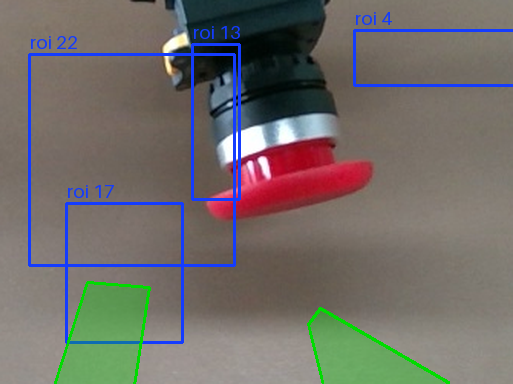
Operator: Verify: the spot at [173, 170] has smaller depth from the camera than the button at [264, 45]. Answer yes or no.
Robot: No
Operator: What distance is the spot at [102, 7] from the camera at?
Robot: 27.7 centimeters
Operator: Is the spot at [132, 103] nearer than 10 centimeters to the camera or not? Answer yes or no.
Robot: No
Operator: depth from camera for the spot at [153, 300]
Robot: 23.8 centimeters
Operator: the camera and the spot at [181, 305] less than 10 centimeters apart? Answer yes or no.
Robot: No
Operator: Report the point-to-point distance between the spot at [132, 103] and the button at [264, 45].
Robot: 13.9 centimeters
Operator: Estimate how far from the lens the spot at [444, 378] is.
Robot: 23.3 centimeters
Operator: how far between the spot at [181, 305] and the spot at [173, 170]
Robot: 5.7 centimeters
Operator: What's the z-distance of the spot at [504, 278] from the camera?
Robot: 24.5 centimeters
